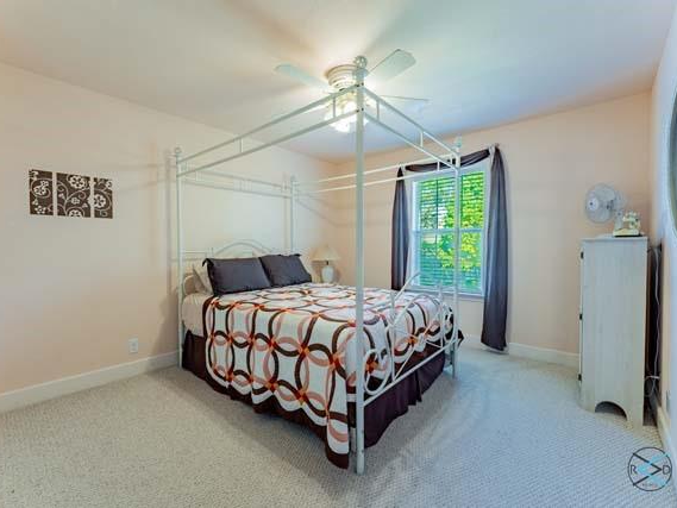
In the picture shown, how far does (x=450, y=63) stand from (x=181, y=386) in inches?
126

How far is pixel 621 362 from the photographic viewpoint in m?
2.14

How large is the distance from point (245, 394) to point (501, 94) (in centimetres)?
313

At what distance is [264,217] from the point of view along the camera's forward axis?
3.85 m

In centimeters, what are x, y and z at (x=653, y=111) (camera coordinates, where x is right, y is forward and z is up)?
(246, 255, 112)

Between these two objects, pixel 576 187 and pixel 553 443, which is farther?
pixel 576 187

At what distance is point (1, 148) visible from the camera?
211 cm

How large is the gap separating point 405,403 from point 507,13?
241cm

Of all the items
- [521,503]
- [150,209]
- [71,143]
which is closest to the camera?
[521,503]

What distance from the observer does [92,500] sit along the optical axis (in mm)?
1401

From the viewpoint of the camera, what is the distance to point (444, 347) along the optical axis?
103 inches

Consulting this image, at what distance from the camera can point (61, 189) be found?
2.35 metres

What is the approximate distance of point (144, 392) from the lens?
2.45m

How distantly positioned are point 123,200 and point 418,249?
3.25 metres

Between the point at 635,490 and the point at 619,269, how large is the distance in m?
1.27

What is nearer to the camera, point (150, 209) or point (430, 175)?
point (150, 209)

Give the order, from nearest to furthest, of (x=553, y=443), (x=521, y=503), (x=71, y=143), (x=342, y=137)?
(x=521, y=503) < (x=553, y=443) < (x=71, y=143) < (x=342, y=137)

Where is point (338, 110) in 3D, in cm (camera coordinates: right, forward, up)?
(-1, 250, 114)

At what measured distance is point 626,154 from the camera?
9.20ft

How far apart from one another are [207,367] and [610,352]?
9.67 ft

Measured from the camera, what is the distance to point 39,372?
2.28m

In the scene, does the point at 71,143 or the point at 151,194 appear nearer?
the point at 71,143

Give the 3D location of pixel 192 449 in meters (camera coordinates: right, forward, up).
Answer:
(-0.84, 1.78, -1.12)
